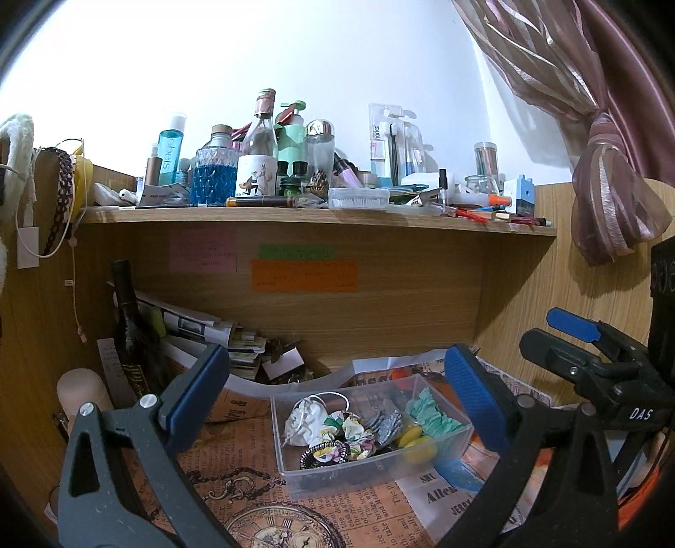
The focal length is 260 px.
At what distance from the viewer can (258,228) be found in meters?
0.462

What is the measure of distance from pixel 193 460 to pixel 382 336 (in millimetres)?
437

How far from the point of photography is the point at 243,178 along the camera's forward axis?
0.277 metres

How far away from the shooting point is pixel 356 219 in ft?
0.896

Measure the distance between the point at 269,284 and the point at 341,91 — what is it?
433 mm

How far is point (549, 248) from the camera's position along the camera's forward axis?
13.89 inches

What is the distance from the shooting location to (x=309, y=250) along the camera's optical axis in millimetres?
485

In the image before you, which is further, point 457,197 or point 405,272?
point 405,272

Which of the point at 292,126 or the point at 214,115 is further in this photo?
the point at 214,115

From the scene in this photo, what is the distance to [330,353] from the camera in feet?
1.730

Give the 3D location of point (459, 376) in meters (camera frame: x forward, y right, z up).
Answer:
(0.092, 0.050, -0.042)

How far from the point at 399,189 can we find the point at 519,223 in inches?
7.80

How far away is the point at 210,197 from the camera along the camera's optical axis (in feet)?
0.895

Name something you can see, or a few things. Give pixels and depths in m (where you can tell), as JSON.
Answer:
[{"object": "white pouch", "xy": [306, 422], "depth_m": 0.318}, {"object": "clear plastic bin", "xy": [295, 464]}, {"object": "green scrunchie", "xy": [437, 420], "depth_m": 0.312}, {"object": "wooden shelf", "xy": [321, 215], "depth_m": 0.266}, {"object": "curtain", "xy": [612, 202]}, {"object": "dark bottle", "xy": [127, 321], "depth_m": 0.245}]

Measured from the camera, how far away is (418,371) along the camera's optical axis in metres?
0.564

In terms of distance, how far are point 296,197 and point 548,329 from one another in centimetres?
47.3

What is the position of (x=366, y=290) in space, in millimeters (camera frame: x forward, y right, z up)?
(518, 60, -34)

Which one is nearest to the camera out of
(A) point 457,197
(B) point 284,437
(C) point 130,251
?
(B) point 284,437
